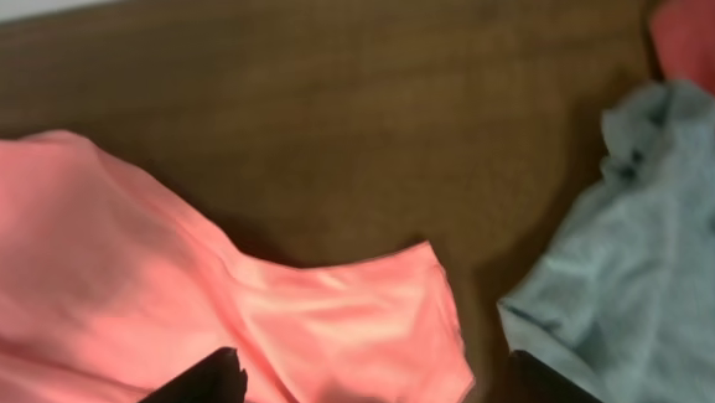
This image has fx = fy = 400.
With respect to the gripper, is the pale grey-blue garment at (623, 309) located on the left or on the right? right
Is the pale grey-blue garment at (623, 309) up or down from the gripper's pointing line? down
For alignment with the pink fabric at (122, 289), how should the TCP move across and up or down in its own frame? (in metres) left by 0.181 m, down by 0.093 m
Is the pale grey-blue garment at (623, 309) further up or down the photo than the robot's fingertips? up
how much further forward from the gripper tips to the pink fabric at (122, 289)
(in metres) 0.169 m
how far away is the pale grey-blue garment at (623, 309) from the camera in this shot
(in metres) 0.203 m
